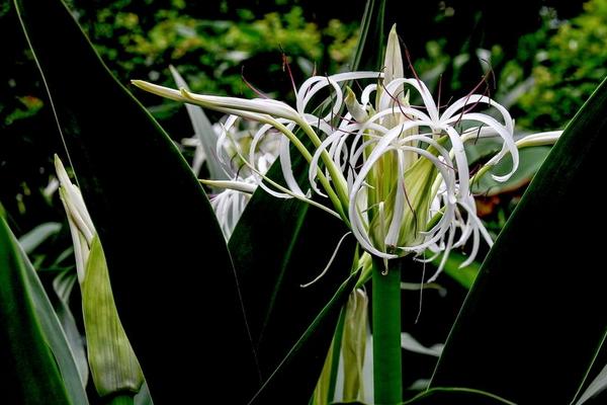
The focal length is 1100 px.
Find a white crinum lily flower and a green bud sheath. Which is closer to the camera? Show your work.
White crinum lily flower: pixel (379, 155), depth ≈ 60.0 cm
Green bud sheath: pixel (106, 332), depth ≈ 66.9 cm
Comparison: 60.0 < 66.9
Closer: white crinum lily flower
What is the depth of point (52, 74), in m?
0.584
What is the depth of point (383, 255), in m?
0.606
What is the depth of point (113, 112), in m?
0.591
